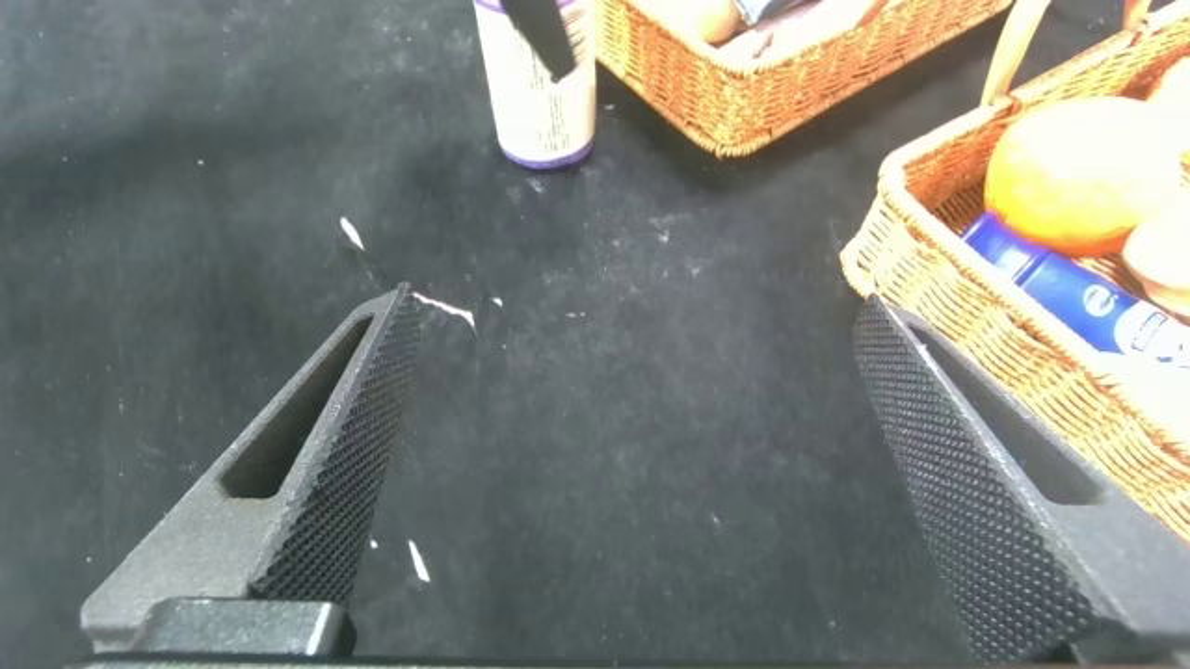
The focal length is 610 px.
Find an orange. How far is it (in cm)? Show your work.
Position in the image: (1084, 168)
Endpoints: (1083, 99), (1083, 253)
Size in the image = 253 - 99 = 154 px
Real size ≈ 7.3 cm
Depth = focal length × real size / size in the image = 610 × 7.3 / 154 = 28.9 cm
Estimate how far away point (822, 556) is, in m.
0.264
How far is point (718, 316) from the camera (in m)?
0.332
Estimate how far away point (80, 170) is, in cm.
42.0
